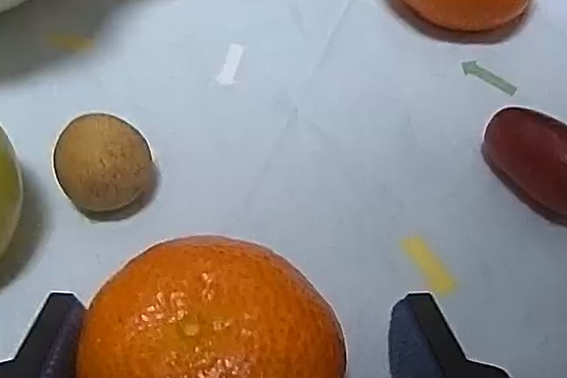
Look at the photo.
To get the red date over to the brown longan, would it have to go right or left in the image?
Answer: left
Is the brown longan more than 5 centimetres in width? (Y/N)
Answer: N
